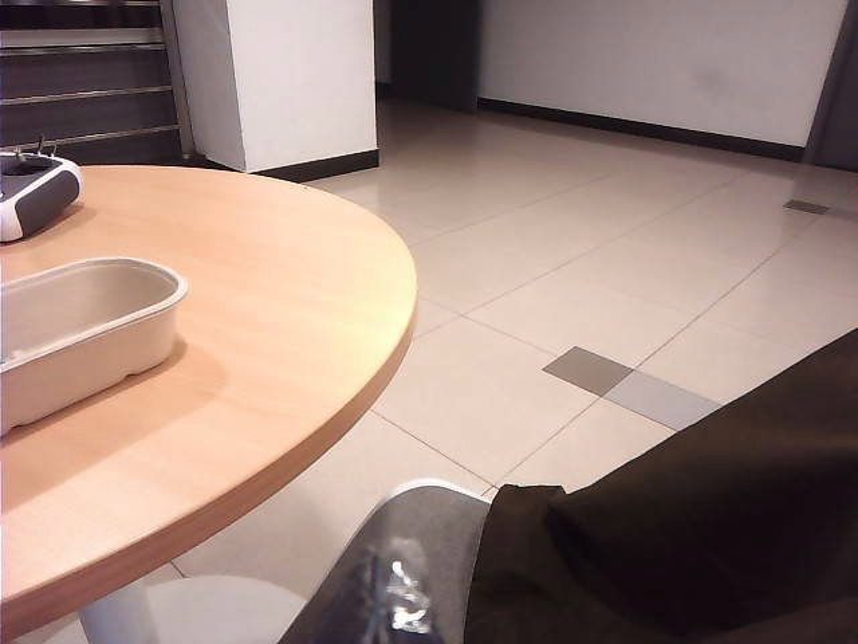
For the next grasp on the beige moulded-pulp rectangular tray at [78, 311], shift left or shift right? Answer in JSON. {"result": "left"}
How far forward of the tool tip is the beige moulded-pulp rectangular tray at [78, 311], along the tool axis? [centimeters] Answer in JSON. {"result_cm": 31.9}
